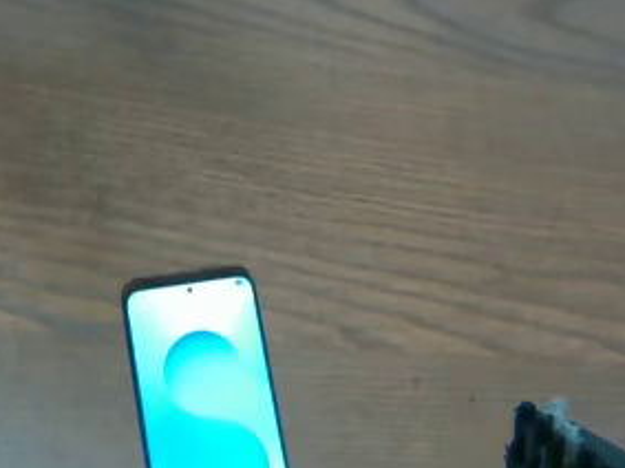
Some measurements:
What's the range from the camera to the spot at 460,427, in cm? 45 centimetres
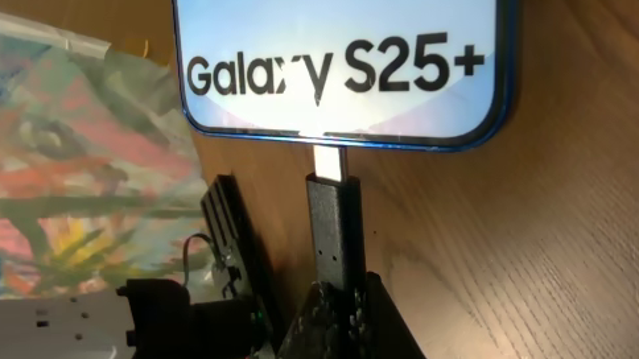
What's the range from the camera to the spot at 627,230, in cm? 25 centimetres
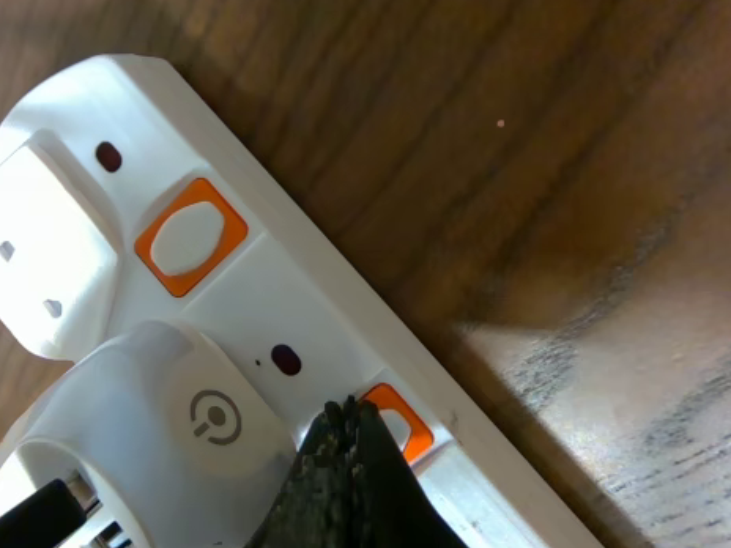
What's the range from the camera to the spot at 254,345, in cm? 10 centimetres
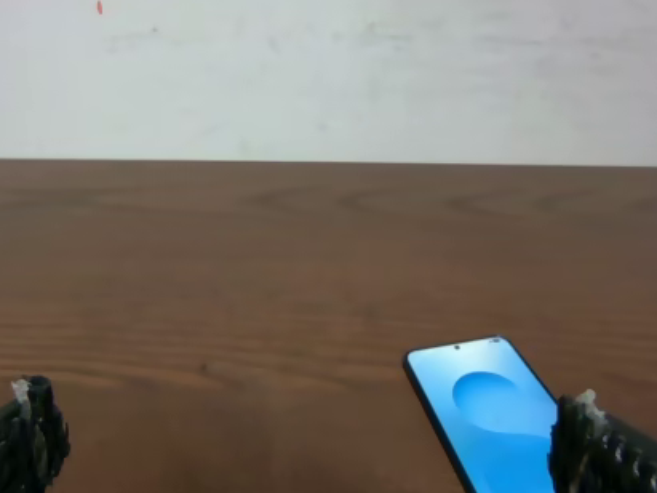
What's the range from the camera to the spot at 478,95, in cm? 58 centimetres
